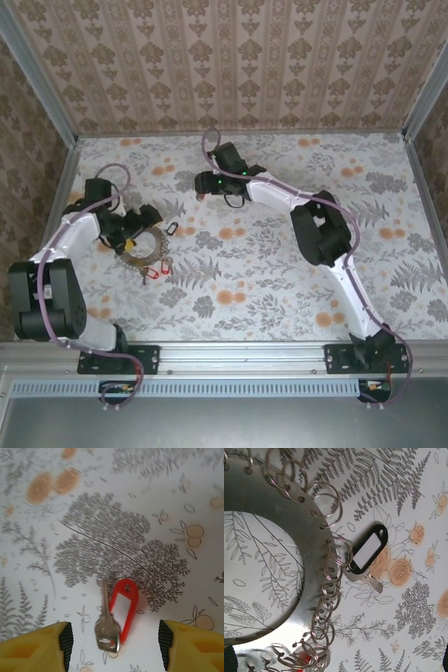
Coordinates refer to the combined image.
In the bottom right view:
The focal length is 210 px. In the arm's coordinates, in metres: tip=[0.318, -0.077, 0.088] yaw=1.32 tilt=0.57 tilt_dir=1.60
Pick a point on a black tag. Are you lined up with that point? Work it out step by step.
Black tag: at (367, 551)
Spot straight below the gripper: (285, 598)
Error right in the image ~ 0.069 m
Error up in the image ~ 0.027 m
Image right, in the arm's axes = (cos(yaw), sin(yaw)) = (cos(1.32), sin(1.32)) = (0.248, 0.969)
Image up, in the arm's axes = (-sin(yaw), cos(yaw)) = (-0.969, 0.248)
Move = error right * image right + error up * image up = 0.069 * (0.248, 0.969) + 0.027 * (-0.969, 0.248) = (-0.009, 0.074) m
Target = tip + move = (0.318, -0.077) + (-0.009, 0.074) = (0.309, -0.003) m
Length of the move = sqrt((-0.009)**2 + 0.074**2) = 0.075 m
Lined up (within 0.02 m)? 0.075 >= 0.02, so no
